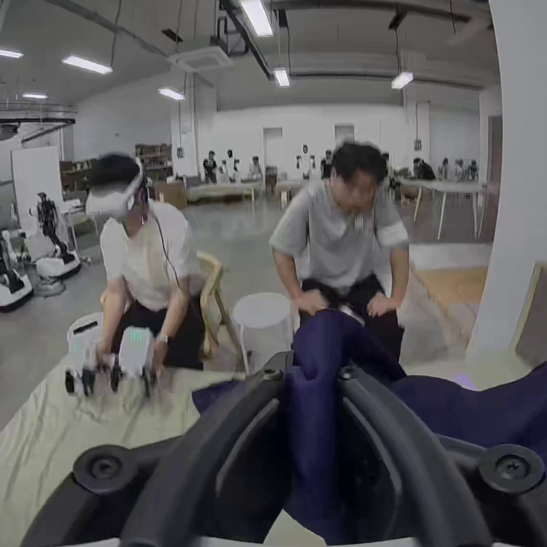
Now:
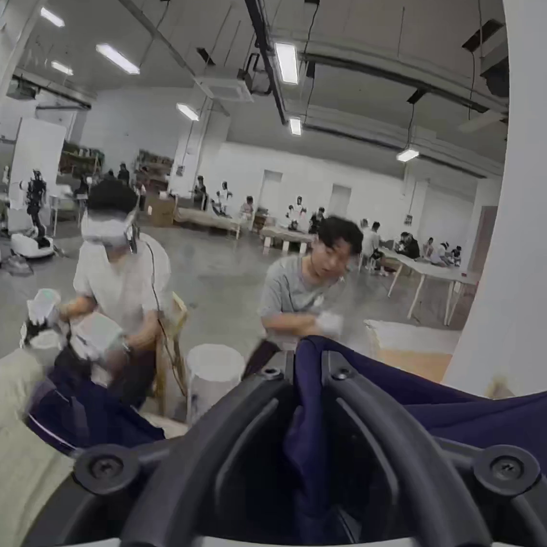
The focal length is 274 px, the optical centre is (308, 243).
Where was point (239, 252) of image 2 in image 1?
[258, 213]
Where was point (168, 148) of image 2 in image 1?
[162, 134]
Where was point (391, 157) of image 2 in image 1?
[386, 86]
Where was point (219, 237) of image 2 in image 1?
[235, 204]
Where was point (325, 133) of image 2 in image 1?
[314, 78]
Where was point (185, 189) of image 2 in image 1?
[190, 168]
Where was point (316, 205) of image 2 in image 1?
[322, 150]
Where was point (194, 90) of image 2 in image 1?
[172, 72]
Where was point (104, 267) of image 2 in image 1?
[126, 245]
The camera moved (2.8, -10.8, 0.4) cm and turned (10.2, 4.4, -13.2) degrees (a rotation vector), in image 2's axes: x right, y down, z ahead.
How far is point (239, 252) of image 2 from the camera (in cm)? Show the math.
In image 1: (258, 213)
Lens distortion: small
Without the rotation = (258, 213) rotated by (-10.2, -4.4, 13.2) degrees = (239, 248)
Disparity in y = 248 - 252 = -4 px, too small to triangulate
Depth by eye ≈ 612.9 cm
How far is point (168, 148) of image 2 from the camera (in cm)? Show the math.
In image 1: (162, 134)
Lens distortion: too large to triangulate
Depth by eye ≈ 759.8 cm
